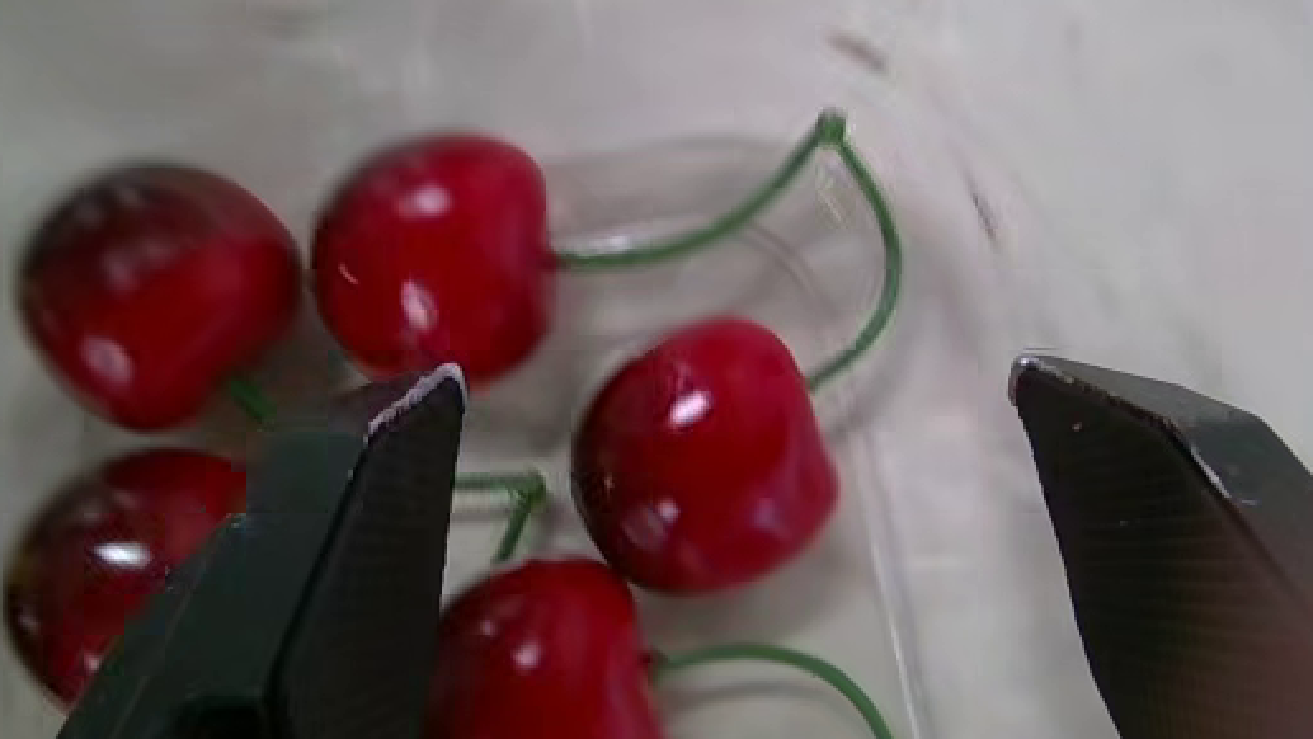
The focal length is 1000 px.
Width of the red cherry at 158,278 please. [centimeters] About 3.1 cm across.
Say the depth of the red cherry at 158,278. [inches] Around 4.5 in.
